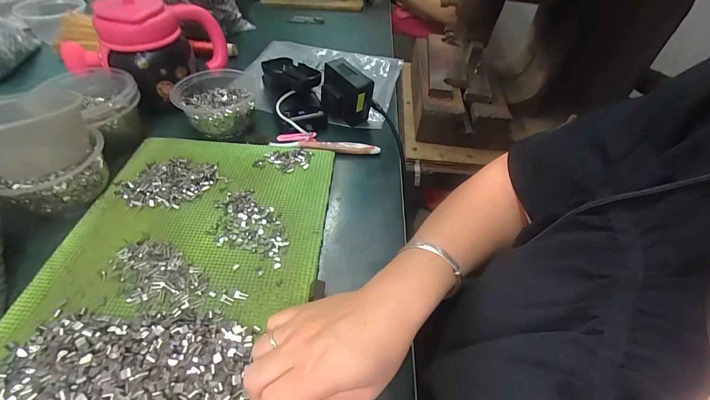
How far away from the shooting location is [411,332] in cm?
22.8

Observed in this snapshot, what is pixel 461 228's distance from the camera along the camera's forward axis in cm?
30.8

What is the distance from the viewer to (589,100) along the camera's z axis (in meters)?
0.484

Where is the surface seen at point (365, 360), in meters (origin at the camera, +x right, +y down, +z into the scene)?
(0.006, 0.101, 0.209)

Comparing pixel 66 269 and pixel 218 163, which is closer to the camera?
pixel 66 269

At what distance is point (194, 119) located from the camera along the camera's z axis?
45.1 cm

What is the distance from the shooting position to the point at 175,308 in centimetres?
29.3

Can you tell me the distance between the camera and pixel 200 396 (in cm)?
24.1

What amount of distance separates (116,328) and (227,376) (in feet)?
0.347

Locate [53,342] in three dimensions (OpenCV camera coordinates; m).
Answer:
(-0.235, 0.111, 0.258)

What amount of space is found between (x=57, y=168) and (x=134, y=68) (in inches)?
7.34

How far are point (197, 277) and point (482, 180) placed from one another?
29.6 centimetres

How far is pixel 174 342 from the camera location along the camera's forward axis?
267 millimetres

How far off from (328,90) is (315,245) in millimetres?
261

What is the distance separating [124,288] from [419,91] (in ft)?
1.536

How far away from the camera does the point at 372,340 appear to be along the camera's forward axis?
214mm

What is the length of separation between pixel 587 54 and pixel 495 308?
411mm

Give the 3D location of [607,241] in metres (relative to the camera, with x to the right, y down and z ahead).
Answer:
(0.149, 0.024, 0.196)

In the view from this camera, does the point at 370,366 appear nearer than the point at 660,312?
No

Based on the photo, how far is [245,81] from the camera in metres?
0.505

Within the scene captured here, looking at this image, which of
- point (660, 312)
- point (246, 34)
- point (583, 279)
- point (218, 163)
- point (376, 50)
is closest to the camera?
point (660, 312)

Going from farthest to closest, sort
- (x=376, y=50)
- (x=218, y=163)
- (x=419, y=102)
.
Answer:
(x=376, y=50) → (x=419, y=102) → (x=218, y=163)

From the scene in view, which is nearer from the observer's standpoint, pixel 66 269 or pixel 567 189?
pixel 567 189
